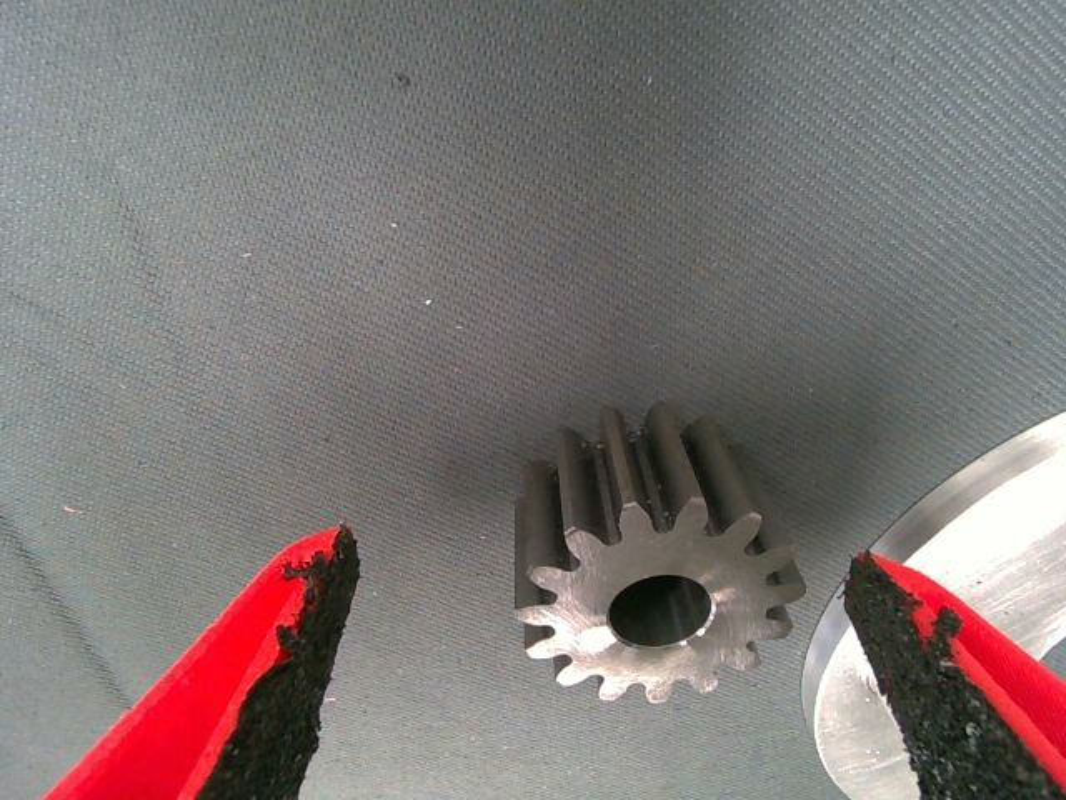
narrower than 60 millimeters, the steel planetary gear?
yes
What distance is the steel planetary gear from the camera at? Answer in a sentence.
Relative to the camera, the steel planetary gear sits at a depth of 100 millimeters.
